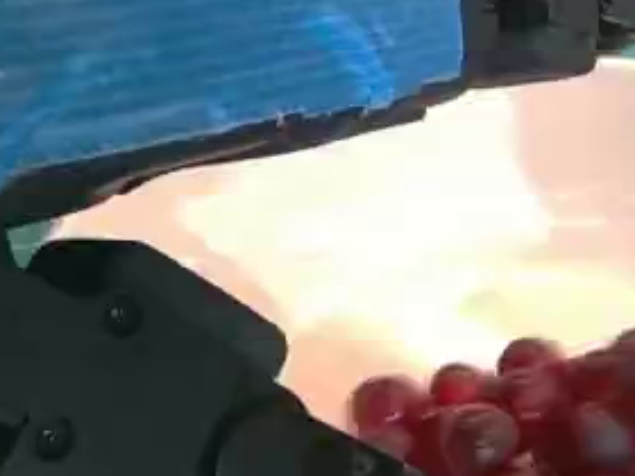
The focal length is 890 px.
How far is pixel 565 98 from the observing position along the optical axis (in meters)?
0.28

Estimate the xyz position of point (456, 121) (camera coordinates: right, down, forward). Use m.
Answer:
(0.045, -0.037, 0.283)

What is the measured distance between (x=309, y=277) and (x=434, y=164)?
54 millimetres

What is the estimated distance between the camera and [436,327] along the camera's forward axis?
277mm

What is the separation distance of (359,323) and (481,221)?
53 millimetres

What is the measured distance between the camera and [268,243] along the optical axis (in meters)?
0.28

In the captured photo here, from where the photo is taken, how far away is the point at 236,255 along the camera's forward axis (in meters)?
0.27

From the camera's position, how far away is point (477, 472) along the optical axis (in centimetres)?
19.4

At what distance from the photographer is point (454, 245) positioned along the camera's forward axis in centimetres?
29.1

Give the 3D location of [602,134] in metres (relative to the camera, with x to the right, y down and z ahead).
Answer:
(0.091, -0.033, 0.277)

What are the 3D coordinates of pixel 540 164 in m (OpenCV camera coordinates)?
(0.073, -0.024, 0.285)

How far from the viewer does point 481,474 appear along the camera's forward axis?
19.4 centimetres

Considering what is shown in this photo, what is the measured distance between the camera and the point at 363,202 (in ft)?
0.94

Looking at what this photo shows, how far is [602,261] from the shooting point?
28.3cm
